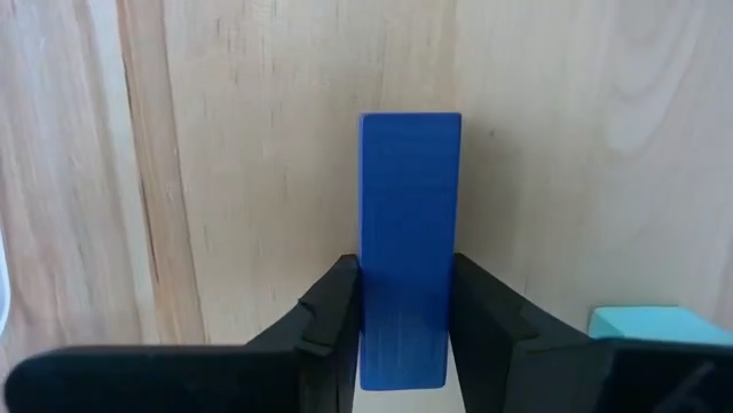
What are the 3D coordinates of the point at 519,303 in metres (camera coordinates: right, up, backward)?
(0.031, -0.019, -0.076)

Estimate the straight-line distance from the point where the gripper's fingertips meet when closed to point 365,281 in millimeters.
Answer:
20

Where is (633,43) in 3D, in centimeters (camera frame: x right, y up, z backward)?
(7.4, 4.6, -10.2)

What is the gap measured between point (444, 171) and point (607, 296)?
7.7cm

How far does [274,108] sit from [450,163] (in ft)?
0.168

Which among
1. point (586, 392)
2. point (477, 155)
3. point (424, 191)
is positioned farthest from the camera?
point (477, 155)

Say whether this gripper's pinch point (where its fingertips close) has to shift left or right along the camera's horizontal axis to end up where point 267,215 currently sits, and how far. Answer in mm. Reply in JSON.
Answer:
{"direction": "left", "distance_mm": 40}

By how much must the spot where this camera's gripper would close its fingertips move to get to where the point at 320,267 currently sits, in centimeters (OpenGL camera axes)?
(-2.5, 0.1, -0.5)

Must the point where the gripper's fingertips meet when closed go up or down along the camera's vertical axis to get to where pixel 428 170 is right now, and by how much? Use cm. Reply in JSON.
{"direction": "up", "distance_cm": 2.8}

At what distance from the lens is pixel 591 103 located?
4.14 inches

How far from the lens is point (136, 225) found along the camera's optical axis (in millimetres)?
109

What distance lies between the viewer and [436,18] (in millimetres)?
99

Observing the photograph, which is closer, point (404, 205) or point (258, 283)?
point (404, 205)

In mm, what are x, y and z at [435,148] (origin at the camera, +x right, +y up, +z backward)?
(15, 14, -86)

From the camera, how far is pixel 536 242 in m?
0.114

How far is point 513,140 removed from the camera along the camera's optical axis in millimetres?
107

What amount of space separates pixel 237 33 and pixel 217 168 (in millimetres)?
37

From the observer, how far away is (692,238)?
0.116 m

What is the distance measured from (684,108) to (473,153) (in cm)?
6.2

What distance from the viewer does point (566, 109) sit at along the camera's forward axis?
10.5 centimetres

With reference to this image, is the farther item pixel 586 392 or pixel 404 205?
pixel 404 205

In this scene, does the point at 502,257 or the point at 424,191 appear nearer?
the point at 424,191

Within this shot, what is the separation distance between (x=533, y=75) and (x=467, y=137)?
0.080 ft

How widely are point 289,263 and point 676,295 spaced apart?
0.412 ft

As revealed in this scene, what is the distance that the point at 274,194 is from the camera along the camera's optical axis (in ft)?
0.356

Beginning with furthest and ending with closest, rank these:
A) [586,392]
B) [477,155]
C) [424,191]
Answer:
[477,155] > [424,191] > [586,392]

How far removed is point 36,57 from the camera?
0.098 metres
